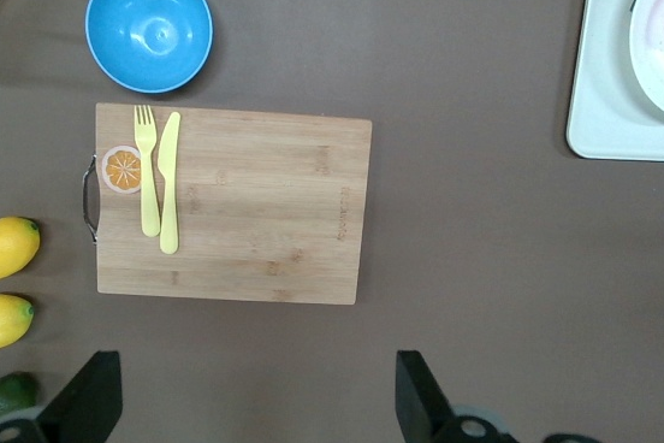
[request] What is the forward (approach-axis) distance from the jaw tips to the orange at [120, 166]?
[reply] roughly 39.9 centimeters
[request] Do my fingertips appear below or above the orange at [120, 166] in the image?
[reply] below
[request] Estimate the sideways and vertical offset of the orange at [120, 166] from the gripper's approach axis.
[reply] left: 19.2 centimeters, then up: 4.9 centimeters
